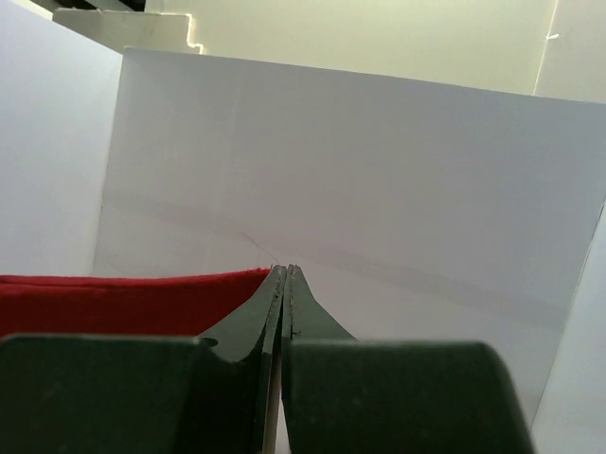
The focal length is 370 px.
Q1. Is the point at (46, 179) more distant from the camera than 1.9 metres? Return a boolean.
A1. false

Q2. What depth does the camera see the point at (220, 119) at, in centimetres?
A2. 93.6 centimetres or so.

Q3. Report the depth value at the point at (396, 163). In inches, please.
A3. It's about 31.9 inches away.

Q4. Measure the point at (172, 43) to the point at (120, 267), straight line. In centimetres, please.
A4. Straight line: 65.6 centimetres.

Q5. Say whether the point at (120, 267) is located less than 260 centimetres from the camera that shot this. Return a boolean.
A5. true

